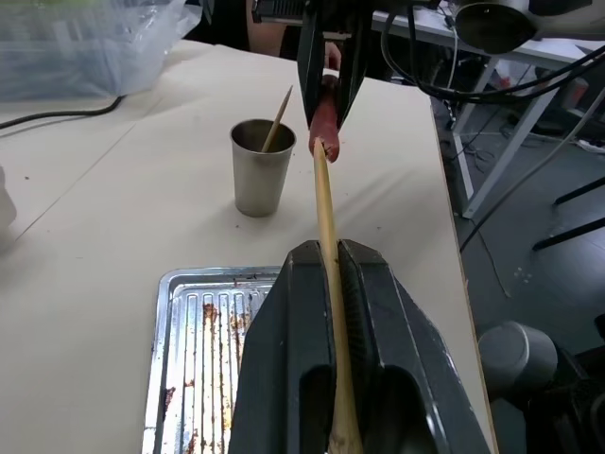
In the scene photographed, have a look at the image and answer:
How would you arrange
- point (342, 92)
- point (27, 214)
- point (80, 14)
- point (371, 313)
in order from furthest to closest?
point (80, 14), point (27, 214), point (342, 92), point (371, 313)

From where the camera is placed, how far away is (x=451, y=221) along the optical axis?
421 mm

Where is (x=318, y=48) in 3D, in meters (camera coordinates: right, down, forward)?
(0.010, -0.096, 0.199)

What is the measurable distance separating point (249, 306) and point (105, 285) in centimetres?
11.8

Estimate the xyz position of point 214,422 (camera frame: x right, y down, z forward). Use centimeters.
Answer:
(-5.4, 12.3, 23.3)

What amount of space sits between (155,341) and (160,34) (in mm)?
471

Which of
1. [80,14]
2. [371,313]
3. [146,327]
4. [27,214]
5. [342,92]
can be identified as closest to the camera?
[371,313]

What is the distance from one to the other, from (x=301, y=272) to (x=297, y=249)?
1.3 centimetres

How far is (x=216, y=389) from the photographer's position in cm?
24.9

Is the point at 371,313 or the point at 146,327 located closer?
the point at 371,313

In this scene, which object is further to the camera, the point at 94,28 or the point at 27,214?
the point at 94,28

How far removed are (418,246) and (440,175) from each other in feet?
0.501

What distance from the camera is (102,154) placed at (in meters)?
0.430

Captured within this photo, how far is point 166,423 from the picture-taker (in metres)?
0.230

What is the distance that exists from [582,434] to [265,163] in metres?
0.372

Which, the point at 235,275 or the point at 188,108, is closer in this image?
the point at 235,275

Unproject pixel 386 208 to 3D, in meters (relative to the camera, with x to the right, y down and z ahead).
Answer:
(0.098, -0.022, 0.422)

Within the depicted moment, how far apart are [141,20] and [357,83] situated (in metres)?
0.471

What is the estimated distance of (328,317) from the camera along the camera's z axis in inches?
2.59

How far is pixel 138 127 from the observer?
1.584 feet

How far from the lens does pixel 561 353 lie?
0.416 meters

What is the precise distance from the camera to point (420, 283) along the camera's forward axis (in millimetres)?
346

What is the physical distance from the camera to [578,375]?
1.300 ft
